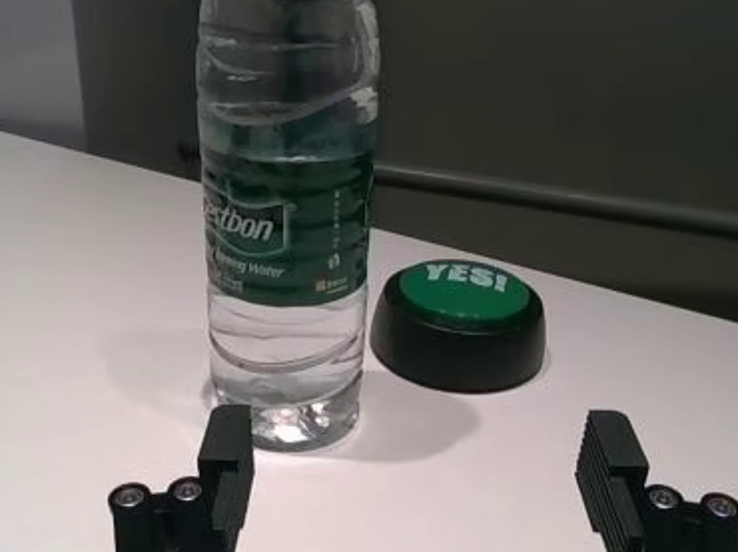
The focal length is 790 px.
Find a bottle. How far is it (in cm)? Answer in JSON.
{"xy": [292, 154], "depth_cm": 24.1}
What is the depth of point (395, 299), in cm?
35.3
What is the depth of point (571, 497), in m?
0.281
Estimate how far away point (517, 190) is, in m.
0.686
